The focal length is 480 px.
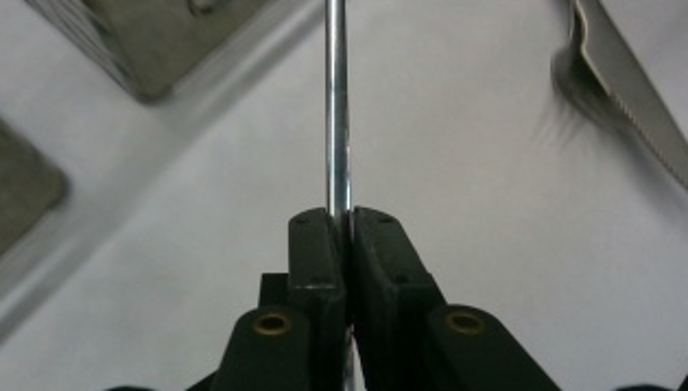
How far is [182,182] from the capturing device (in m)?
0.200

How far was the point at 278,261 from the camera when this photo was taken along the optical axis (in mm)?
196

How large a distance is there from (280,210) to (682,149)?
6.91 inches

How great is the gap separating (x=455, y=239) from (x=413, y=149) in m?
0.044

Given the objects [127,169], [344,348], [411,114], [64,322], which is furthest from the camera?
[411,114]

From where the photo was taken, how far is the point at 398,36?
0.236m

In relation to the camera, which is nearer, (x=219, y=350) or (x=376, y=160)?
(x=219, y=350)

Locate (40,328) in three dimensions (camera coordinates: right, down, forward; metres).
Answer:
(-0.120, 0.053, 0.174)

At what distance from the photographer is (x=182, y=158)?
0.203m

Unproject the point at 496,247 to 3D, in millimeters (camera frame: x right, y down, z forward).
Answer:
(66, 23, 211)

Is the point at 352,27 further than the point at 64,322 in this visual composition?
Yes

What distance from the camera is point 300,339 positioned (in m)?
0.067

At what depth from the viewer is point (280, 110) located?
21.6 centimetres

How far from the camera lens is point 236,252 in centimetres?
19.5

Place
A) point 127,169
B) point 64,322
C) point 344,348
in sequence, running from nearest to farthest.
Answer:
1. point 344,348
2. point 64,322
3. point 127,169

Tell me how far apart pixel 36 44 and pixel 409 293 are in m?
0.219

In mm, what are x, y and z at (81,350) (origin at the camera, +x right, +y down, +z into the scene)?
(-103, 61, 174)

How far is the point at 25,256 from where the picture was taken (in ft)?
0.593

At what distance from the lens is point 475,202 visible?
0.216 metres

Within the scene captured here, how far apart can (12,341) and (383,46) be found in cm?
20.6

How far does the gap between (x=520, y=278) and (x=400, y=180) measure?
6.6 cm

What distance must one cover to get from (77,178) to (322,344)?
0.164 meters
